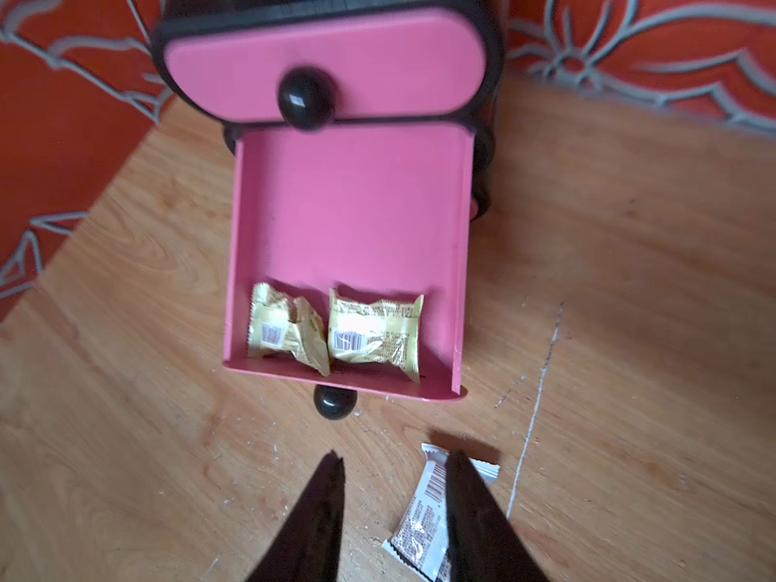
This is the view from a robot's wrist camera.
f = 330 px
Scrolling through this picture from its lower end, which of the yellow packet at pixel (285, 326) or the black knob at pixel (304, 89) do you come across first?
the yellow packet
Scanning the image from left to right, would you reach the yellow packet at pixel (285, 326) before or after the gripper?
before
